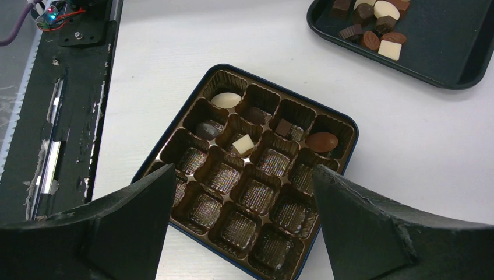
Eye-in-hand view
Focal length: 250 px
Query: From the tips of the fingers, how far forward along the approach axis is the tray seen at (447,28), in mm?
Result: 277
Query: Say whether the brown gridded liner seen at (223,179) is less than 200 mm from the pincer tips. (yes/no)
Result: yes
Query: The gripper needs to line up with the tray seen at (447,28); what side-to-side move does that take, in mm? Count right as positive.
Result: 297
Query: distance left right from fingers to the round brown chocolate seen at (321,142), in mm? Positive means right.
Result: 90
Query: From the camera, how far is the round brown chocolate seen at (321,142), in mm?
Result: 293
